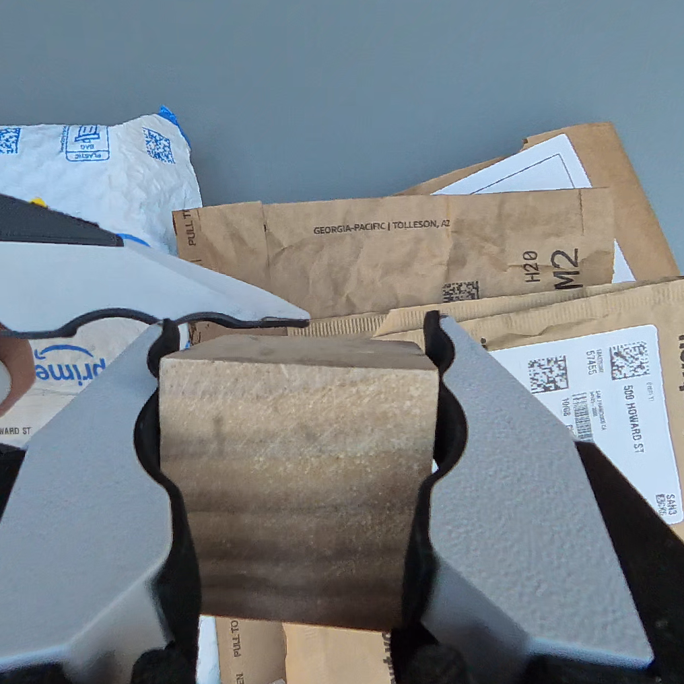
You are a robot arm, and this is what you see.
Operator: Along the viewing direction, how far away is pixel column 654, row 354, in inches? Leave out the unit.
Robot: 11.1
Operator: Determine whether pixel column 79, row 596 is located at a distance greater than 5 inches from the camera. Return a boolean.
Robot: false
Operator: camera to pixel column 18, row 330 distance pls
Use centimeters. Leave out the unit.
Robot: 14.3
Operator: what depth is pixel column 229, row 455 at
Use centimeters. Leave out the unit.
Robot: 9.7
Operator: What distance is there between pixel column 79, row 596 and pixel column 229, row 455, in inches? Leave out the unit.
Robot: 1.5
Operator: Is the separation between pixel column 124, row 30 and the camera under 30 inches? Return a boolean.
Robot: true
